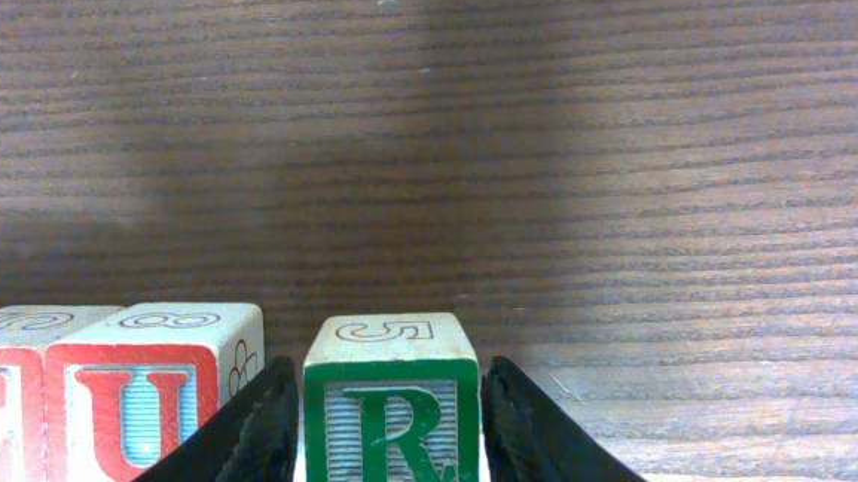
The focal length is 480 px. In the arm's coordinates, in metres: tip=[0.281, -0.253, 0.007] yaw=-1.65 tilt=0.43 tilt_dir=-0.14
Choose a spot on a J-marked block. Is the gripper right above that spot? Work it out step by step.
J-marked block: pixel (390, 368)
Spot straight below the gripper: (381, 385)
Gap right in the image ≈ 0.000 m
Gap up in the image ≈ 0.009 m
Image right, in the arm's axes = (cos(yaw), sin(yaw)) = (cos(-1.65), sin(-1.65)) = (-0.079, -0.997)
Image up, in the arm's axes = (-sin(yaw), cos(yaw)) = (0.997, -0.079)
Move = gap right × image right + gap up × image up = 0.000 × (-0.079, -0.997) + 0.009 × (0.997, -0.079) = (0.009, -0.001) m
Target = tip + move = (0.281, -0.253) + (0.009, -0.001) = (0.290, -0.254) m
Distance to move = √(0.009² + (-0.001)²) = 0.009 m
Lined up (within 0.02 m)? 0.009 < 0.02, so yes
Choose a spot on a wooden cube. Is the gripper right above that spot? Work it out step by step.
Wooden cube: pixel (146, 372)
Spot straight below the gripper: (381, 385)
Gap right in the image ≈ -0.040 m
Gap up in the image ≈ 0.007 m
Image right, in the arm's axes = (cos(yaw), sin(yaw)) = (cos(-1.65), sin(-1.65)) = (-0.079, -0.997)
Image up, in the arm's axes = (-sin(yaw), cos(yaw)) = (0.997, -0.079)
Move = gap right × image right + gap up × image up = -0.040 × (-0.079, -0.997) + 0.007 × (0.997, -0.079) = (0.010, 0.039) m
Target = tip + move = (0.281, -0.253) + (0.010, 0.039) = (0.291, -0.214) m
Distance to move = √(0.010² + 0.039²) = 0.040 m
Lined up (within 0.02 m)? 0.040 ≥ 0.02, so no
